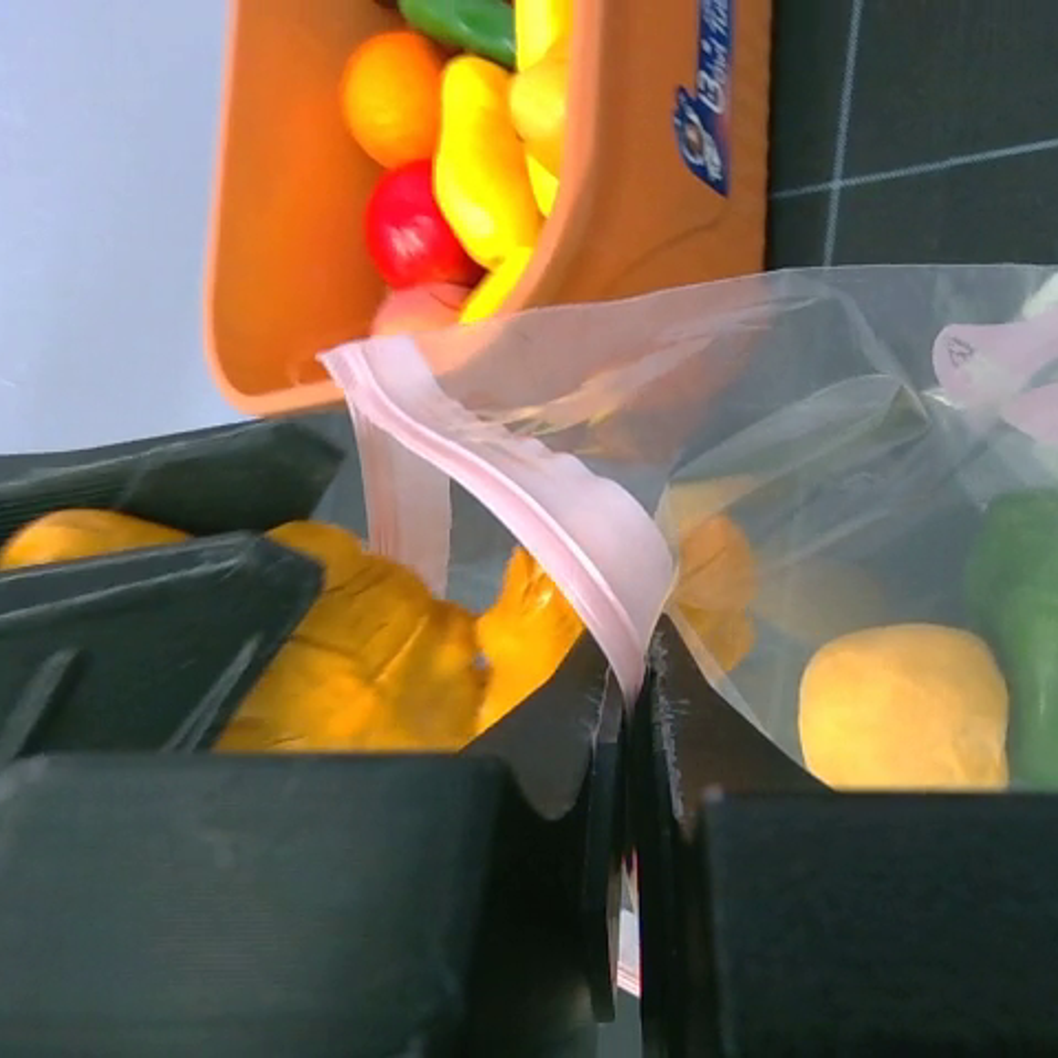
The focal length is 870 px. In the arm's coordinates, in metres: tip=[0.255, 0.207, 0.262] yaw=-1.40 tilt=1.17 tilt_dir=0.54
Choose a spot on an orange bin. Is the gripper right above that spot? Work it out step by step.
Orange bin: at (640, 221)
Where the gripper would land: (1043, 650)
Gap right in the image ≈ -0.103 m
Gap up in the image ≈ 0.162 m
Image right, in the arm's axes = (cos(yaw), sin(yaw)) = (cos(-1.40), sin(-1.40)) = (0.170, -0.985)
Image up, in the arm's axes = (-sin(yaw), cos(yaw)) = (0.985, 0.170)
Move = gap right * image right + gap up * image up = -0.103 * (0.170, -0.985) + 0.162 * (0.985, 0.170) = (0.142, 0.129) m
Goal = tip + move = (0.255, 0.207) + (0.142, 0.129) = (0.397, 0.336) m
Distance to move = sqrt(0.142^2 + 0.129^2) = 0.192 m
Lined up (within 0.02 m)? 0.192 >= 0.02, so no
